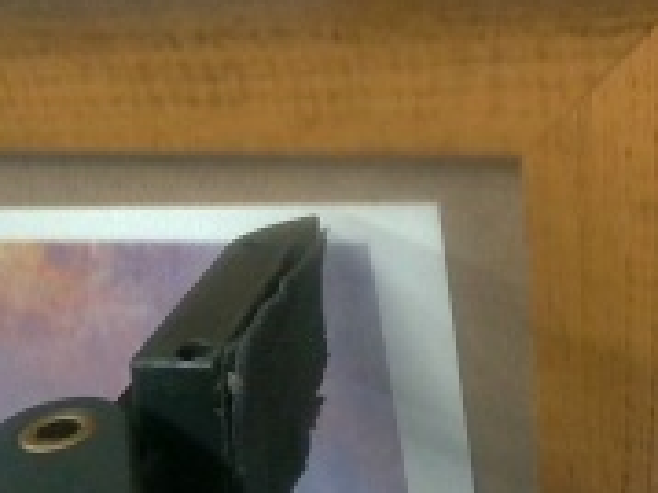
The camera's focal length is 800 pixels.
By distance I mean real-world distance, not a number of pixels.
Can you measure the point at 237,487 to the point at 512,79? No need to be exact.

5 centimetres.

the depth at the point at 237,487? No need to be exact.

7 centimetres.

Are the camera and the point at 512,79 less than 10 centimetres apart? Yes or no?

Yes.

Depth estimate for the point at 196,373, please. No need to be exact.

7 centimetres.

